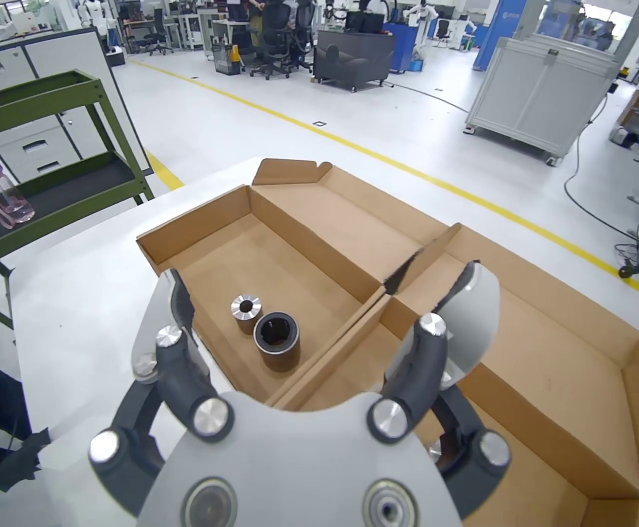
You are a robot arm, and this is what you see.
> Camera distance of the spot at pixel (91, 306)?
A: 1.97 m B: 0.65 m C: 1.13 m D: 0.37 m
D
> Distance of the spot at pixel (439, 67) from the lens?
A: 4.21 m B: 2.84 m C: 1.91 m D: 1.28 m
A
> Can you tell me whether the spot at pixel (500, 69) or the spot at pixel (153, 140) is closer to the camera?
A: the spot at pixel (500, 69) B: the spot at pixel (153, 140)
A
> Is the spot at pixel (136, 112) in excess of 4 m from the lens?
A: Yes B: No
B
